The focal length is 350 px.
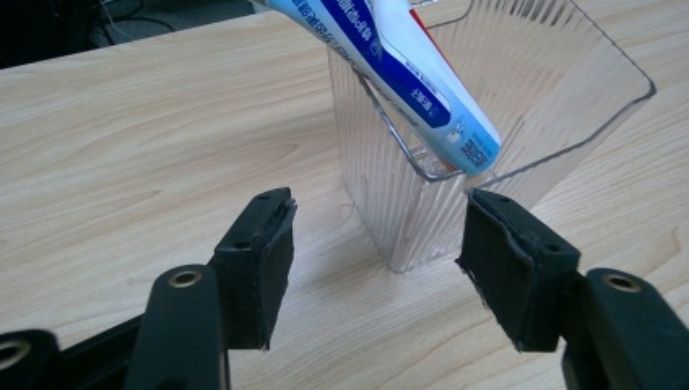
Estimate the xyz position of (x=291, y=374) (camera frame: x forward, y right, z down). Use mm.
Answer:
(180, -27, 92)

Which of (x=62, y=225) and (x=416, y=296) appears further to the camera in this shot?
(x=62, y=225)

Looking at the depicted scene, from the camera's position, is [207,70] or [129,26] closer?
[207,70]

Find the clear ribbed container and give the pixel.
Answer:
(423, 212)

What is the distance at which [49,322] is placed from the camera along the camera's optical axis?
192 millimetres

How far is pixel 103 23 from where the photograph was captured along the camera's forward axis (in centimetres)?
141.8

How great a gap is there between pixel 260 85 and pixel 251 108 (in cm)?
2.7

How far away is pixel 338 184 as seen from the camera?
0.241 meters

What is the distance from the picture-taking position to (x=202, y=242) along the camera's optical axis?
217mm

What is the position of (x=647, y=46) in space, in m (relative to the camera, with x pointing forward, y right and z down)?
(0.321, 0.277, -0.137)

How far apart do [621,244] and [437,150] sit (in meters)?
0.141

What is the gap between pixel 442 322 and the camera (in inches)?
7.63

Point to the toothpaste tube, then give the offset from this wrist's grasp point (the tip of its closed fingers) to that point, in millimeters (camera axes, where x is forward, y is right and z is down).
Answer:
[407,78], offset (24, 15, -53)

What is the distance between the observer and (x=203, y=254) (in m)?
0.214

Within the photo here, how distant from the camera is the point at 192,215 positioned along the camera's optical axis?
0.227m

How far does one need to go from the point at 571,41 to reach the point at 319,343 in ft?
0.637

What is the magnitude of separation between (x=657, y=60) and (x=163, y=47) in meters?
0.441

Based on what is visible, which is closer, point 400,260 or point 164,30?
point 400,260

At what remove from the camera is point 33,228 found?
0.221 meters
